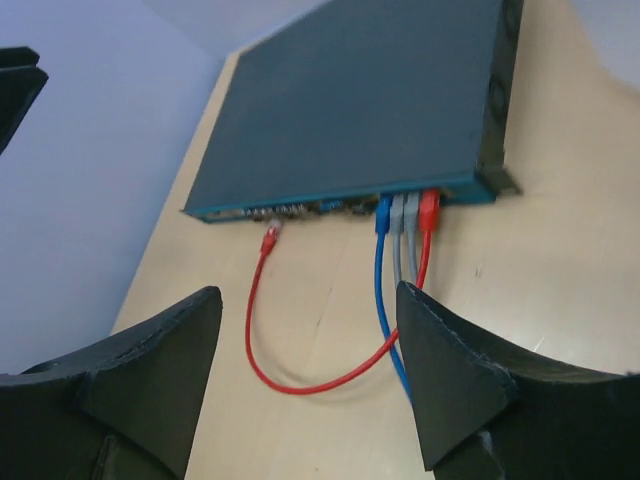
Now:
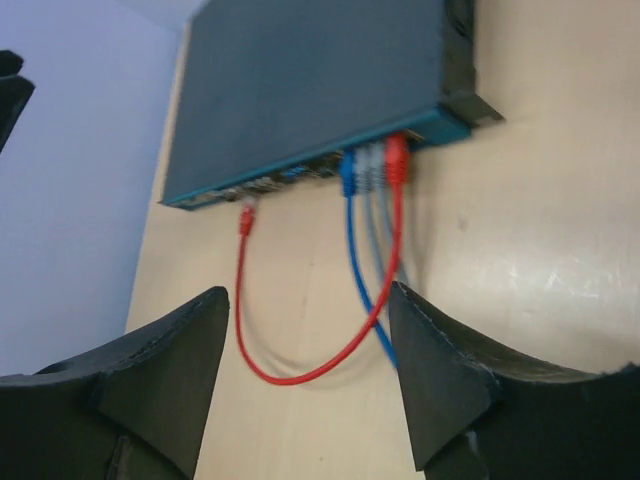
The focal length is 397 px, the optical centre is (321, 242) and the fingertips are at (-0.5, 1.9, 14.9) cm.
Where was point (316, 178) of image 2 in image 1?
[348, 214]
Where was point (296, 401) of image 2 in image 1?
[299, 411]
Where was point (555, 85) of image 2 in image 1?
[567, 173]
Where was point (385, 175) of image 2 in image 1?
[418, 222]
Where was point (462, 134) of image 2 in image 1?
[487, 199]
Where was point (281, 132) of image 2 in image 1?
[322, 169]
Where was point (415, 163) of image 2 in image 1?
[442, 216]
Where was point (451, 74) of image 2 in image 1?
[486, 150]
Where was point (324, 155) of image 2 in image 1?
[364, 196]
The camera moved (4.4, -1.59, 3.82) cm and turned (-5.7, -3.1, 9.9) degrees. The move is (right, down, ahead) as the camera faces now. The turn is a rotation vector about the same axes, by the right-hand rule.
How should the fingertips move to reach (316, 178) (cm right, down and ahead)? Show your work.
Same point in image 1: (348, 214)
Lens distortion: small
Corrected for the turn = (348, 214) rotated by (5.7, 3.1, -9.9) degrees = (361, 168)
Parallax in x = 361 - 316 = 45 px
Pixels from centre = 361 - 321 = 40 px
Depth = (focal length · move right - pixels from centre · move ahead) / parallax = (397 · 4.4 - 40 · 3.82) / 45 = (1746.8 - 152.8) / 45 = 1594 / 45 = 35.4 cm
Right of the camera = (x - centre x) · depth / focal length = (316 - 321) · 35.4 / 397 = -0.4 cm
Down from the camera = (y - centre y) · depth / focal length = (178 - 242) · 35.4 / 397 = -5.7 cm
From the fingertips = (right, down, depth) - fingertips = (-0.4, -5.7, 35.4) - (-0.5, 1.9, 14.9) = (0.1, -7.6, 20.5) cm
Between the fingers? no
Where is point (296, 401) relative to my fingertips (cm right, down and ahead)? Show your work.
Same point in image 1: (299, 411)
Lens distortion: small
Corrected for the turn = (299, 411) rotated by (5.7, 3.1, -9.9) degrees = (346, 366)
Parallax in x = 346 - 296 = 50 px
Pixels from centre = 346 - 321 = 25 px
Depth = (focal length · move right - pixels from centre · move ahead) / parallax = (397 · 4.4 - 25 · 3.82) / 50 = (1746.8 - 95.5) / 50 = 1651.3 / 50 = 33.0 cm
Right of the camera = (x - centre x) · depth / focal length = (296 - 321) · 33.0 / 397 = -2.1 cm
Down from the camera = (y - centre y) · depth / focal length = (401 - 242) · 33.0 / 397 = 13.2 cm
From the fingertips = (right, down, depth) - fingertips = (-2.1, 13.2, 33.0) - (-0.5, 1.9, 14.9) = (-1.6, 11.3, 18.1) cm
Between the fingers? no
